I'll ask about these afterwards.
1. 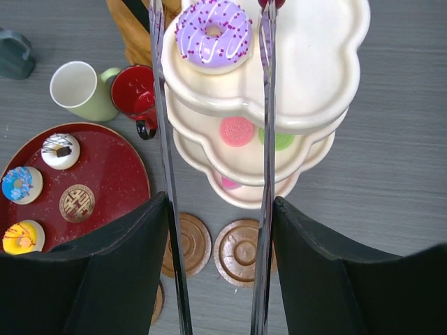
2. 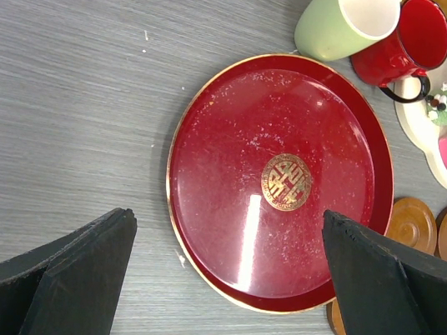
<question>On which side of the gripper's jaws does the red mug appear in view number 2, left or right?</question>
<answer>right</answer>
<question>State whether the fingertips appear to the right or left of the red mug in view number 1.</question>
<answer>right</answer>
